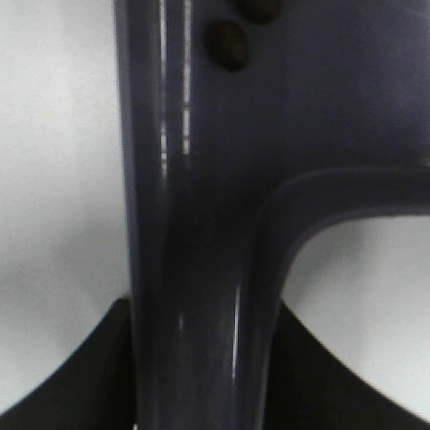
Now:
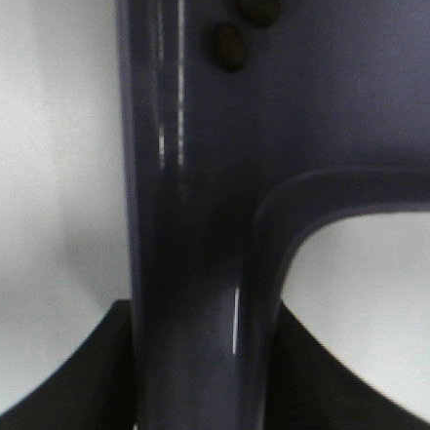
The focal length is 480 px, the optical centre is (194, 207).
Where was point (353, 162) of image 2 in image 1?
moved
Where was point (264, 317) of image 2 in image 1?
on the gripper
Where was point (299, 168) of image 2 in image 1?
moved
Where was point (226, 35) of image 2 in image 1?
moved
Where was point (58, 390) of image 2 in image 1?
on the gripper
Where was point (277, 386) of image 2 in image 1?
on the gripper
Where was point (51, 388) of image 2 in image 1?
on the gripper
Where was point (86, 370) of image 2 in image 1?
on the gripper
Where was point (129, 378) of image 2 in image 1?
on the gripper
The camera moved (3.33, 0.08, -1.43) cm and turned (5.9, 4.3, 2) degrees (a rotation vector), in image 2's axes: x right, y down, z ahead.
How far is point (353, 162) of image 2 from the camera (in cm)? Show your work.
Match in image 1: it moved, so can't triangulate
Depth by eye ≈ 11.8 cm
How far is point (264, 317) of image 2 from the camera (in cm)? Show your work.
Match in image 1: it moves with the camera, so can't triangulate
Depth by eye ≈ 10.6 cm
